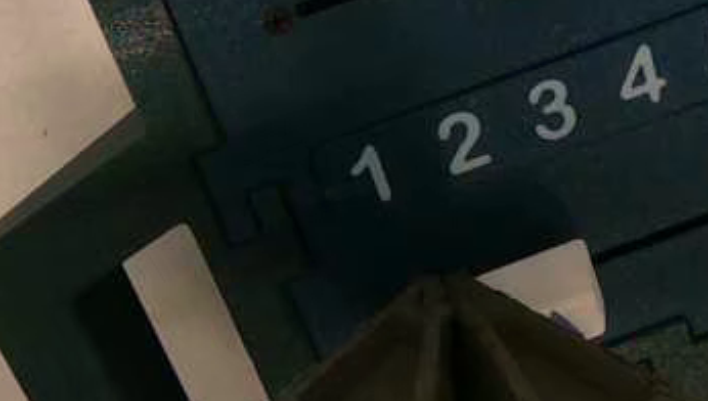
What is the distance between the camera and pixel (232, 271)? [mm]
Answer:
approximately 146 millimetres
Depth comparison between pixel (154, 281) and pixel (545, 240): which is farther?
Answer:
pixel (154, 281)
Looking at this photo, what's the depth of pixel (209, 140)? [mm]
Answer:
approximately 138 millimetres
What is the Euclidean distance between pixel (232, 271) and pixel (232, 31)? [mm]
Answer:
approximately 39 millimetres
